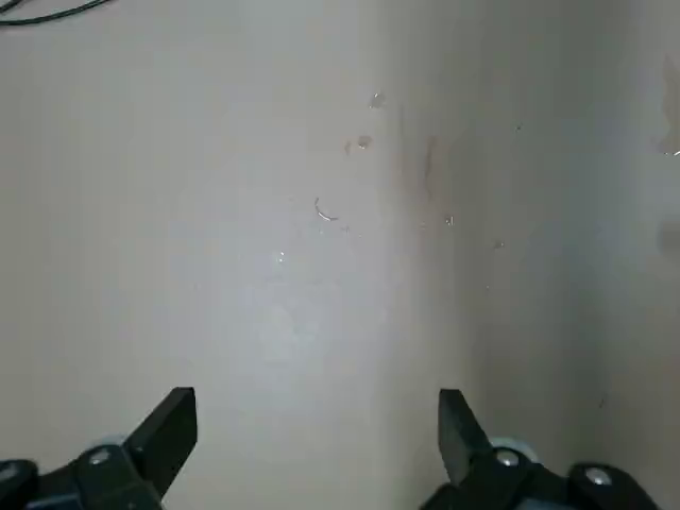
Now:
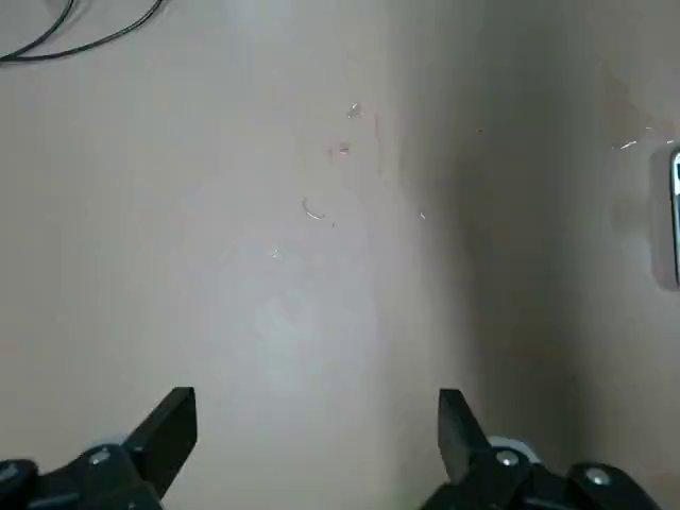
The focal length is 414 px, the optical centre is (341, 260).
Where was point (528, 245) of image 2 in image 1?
[558, 258]
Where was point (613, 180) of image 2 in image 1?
[657, 189]
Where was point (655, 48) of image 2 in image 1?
out of view
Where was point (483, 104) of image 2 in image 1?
[519, 99]
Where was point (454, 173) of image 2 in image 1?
[482, 175]
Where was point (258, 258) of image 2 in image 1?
[261, 260]
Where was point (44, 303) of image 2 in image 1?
[24, 300]
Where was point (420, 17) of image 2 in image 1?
out of view
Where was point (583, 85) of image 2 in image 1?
[634, 81]
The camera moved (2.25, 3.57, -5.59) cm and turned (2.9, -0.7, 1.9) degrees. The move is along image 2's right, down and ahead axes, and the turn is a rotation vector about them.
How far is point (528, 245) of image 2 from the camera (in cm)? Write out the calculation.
Match in image 1: (558, 258)
Lens distortion: small
Without the rotation = (558, 258) rotated by (-2.9, 0.7, -1.9) degrees = (565, 272)
Parallax in x = 565 − 528 = 37 px
Pixels from centre = 565 − 341 = 224 px
Depth = (focal length × move right − pixels from centre × move ahead) / parallax = (414 × 2.25 − 224 × (-5.59)) / 37 = (931.5 − (-1252.16)) / 37 = 2183.66 / 37 = 59.0 cm
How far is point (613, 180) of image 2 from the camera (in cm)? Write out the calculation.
Match in image 1: (657, 189)
Lens distortion: small
Without the rotation = (657, 189) rotated by (-2.9, 0.7, -1.9) degrees = (660, 199)
Parallax in x = 660 − 613 = 47 px
Pixels from centre = 660 − 341 = 319 px
Depth = (focal length × move right − pixels from centre × move ahead) / parallax = (414 × 2.25 − 319 × (-5.59)) / 47 = (931.5 − (-1783.21)) / 47 = 2714.71 / 47 = 57.8 cm
